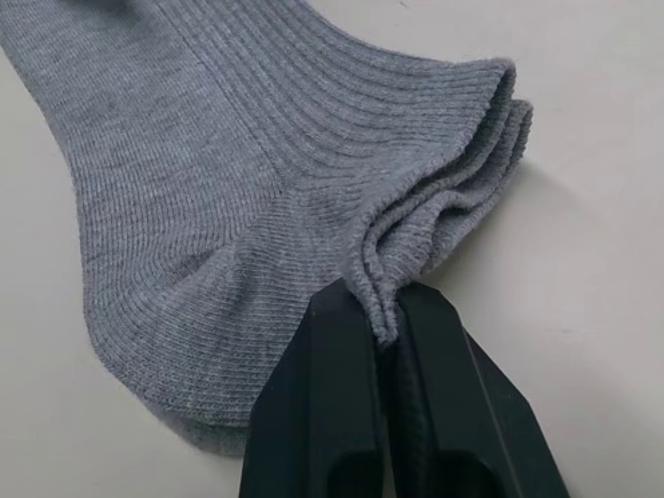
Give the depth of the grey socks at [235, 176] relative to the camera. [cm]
12.0 cm

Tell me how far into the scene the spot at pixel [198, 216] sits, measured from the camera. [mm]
113 mm

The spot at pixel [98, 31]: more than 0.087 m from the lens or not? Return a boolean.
true

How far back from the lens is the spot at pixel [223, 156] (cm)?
12.4 cm

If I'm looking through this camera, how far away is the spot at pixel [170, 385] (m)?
0.091 m

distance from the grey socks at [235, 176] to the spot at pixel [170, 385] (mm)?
50 mm

